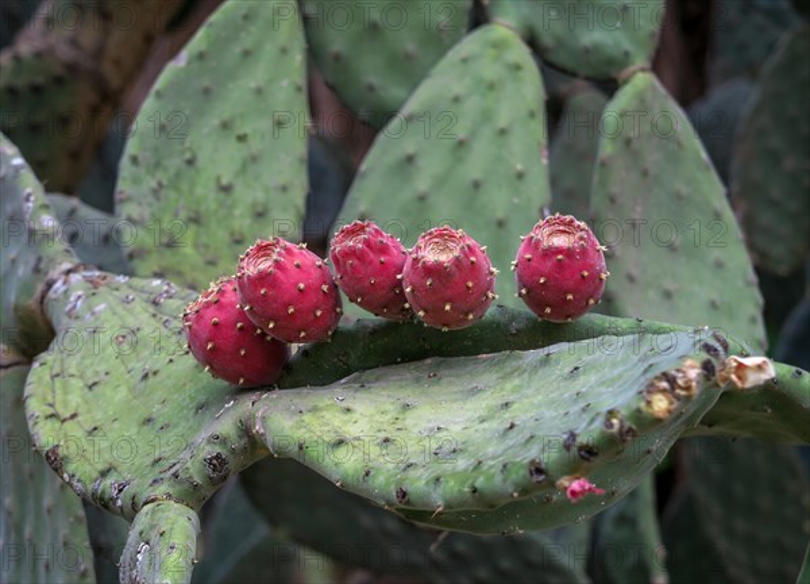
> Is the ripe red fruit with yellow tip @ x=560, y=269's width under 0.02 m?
no
